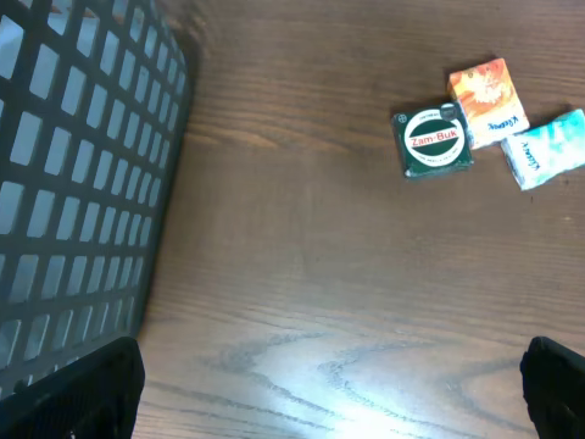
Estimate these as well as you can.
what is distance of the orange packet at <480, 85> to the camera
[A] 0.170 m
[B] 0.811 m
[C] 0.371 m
C
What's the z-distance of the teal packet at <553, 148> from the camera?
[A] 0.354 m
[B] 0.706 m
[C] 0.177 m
A
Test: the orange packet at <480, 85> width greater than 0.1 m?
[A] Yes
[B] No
B
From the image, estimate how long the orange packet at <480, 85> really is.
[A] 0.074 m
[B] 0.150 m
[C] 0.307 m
A
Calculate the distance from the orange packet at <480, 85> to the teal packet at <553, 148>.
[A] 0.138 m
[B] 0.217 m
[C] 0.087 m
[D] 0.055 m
C
